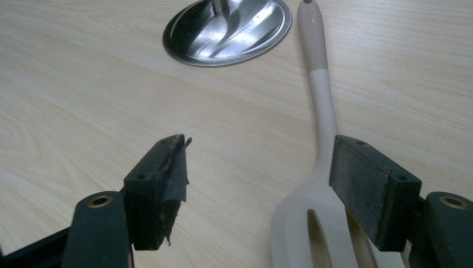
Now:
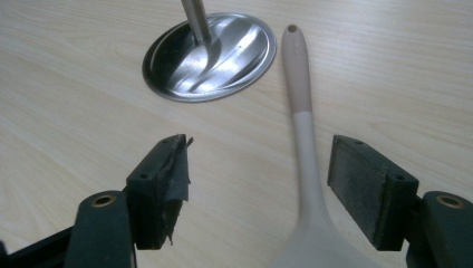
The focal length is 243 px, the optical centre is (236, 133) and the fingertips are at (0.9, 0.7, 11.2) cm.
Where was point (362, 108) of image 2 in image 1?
[376, 69]
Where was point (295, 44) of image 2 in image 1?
[310, 15]
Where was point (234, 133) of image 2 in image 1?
[253, 92]
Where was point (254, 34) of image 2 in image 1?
[271, 7]
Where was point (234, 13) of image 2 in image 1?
out of view
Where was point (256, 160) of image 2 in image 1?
[274, 113]
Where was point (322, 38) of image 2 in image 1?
[337, 11]
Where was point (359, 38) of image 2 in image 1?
[373, 10]
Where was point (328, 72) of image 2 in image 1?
[343, 39]
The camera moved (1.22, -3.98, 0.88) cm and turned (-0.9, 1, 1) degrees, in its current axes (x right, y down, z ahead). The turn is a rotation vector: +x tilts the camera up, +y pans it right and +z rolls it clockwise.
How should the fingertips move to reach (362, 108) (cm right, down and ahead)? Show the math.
In image 1: (376, 69)
Lens distortion: small
With the camera's turn undone = (376, 69) rotated by (0.9, -1, -1) degrees = (370, 63)
Parallax in y = 63 - 108 = -45 px
Pixels from centre = 63 - 133 = -70 px
Depth = (focal length × move down - pixels from centre × move ahead) / parallax = (243 × (-3.98) - (-70) × 0.88) / (-45) = (-967.14 - (-61.6)) / (-45) = -905.54 / (-45) = 20.1 cm
Right of the camera = (x - centre x) × depth / focal length = (362 - 236) × 20.1 / 243 = 10.4 cm
Down from the camera = (y - centre y) × depth / focal length = (108 - 133) × 20.1 / 243 = -2.1 cm
Offset = (right, down, depth) - fingertips = (10.4, -2.1, 20.1) - (0.9, 0.7, 11.2) = (9.5, -2.8, 8.9) cm
Between the fingers? no
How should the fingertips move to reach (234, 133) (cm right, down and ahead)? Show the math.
In image 1: (253, 92)
Lens distortion: small
With the camera's turn undone = (253, 92) rotated by (0.9, -1, -1) degrees = (248, 88)
Parallax in y = 88 - 133 = -45 px
Pixels from centre = 88 - 133 = -45 px
Depth = (focal length × move down - pixels from centre × move ahead) / parallax = (243 × (-3.98) - (-45) × 0.88) / (-45) = (-967.14 - (-39.6)) / (-45) = -927.54 / (-45) = 20.6 cm
Right of the camera = (x - centre x) × depth / focal length = (234 - 236) × 20.6 / 243 = -0.2 cm
Down from the camera = (y - centre y) × depth / focal length = (133 - 133) × 20.6 / 243 = 0.0 cm
Offset = (right, down, depth) - fingertips = (-0.2, 0.0, 20.6) - (0.9, 0.7, 11.2) = (-1.1, -0.7, 9.4) cm
Between the fingers? no
